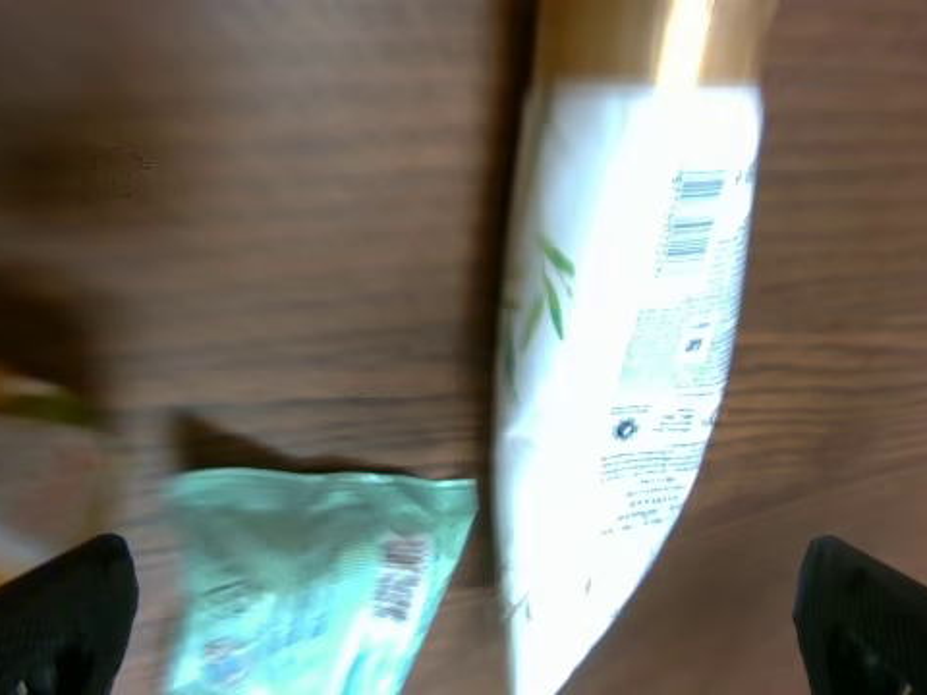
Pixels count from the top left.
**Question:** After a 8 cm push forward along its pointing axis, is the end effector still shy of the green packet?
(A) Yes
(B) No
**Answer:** B

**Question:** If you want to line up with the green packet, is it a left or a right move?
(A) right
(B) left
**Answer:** B

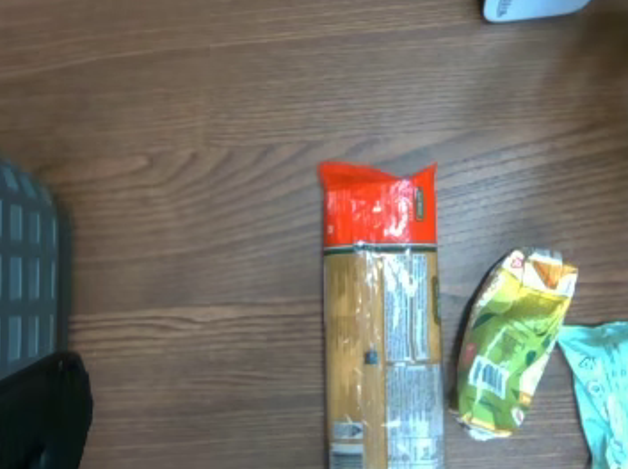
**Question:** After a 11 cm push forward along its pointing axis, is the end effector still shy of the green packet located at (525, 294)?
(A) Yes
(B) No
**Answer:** A

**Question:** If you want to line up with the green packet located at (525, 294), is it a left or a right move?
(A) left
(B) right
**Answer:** B

